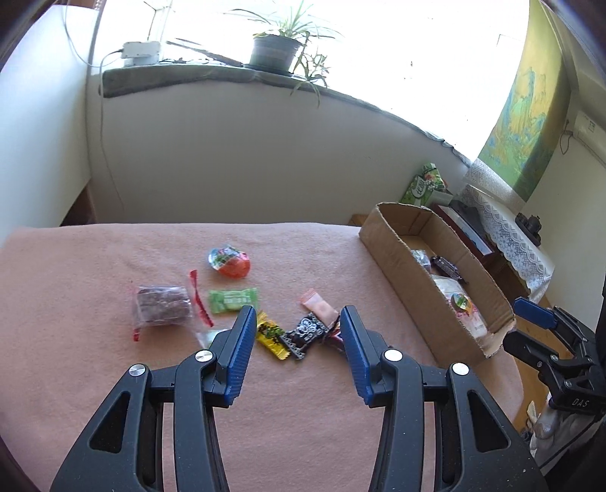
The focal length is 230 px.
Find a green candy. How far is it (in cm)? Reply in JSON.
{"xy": [233, 298], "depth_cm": 21.7}
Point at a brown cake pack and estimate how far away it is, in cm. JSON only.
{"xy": [163, 304], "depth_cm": 16.1}
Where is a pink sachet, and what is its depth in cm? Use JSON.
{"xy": [320, 307], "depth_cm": 24.1}
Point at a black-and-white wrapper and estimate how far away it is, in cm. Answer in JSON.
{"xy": [306, 333], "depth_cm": 20.9}
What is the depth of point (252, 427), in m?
0.140
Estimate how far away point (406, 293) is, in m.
0.270
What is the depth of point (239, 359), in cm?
8.2
